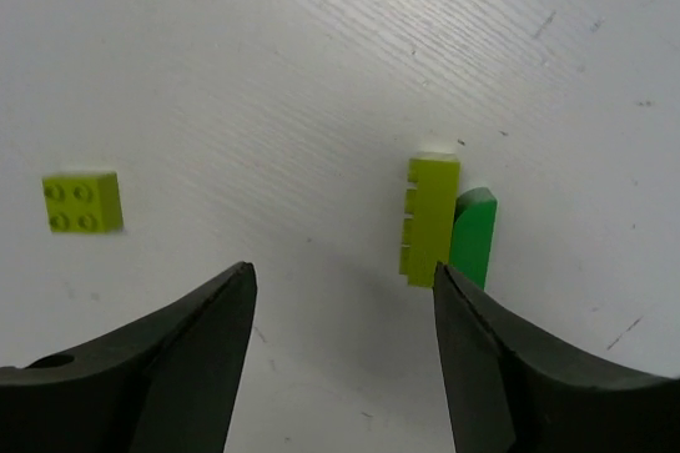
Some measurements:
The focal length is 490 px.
- If the gripper closed right now aiming at the lime studded plastic brick at pixel 82,202, on which side of the gripper, from the camera's view, would the lime studded plastic brick at pixel 82,202 be left behind, left or right? Answer in JSON.
- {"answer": "left"}
- If the green brick at pixel 477,206 tows the lime studded plastic brick at pixel 82,202 behind it, which way is the pair heading in the image, left or right? Answer in JSON.
- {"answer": "right"}
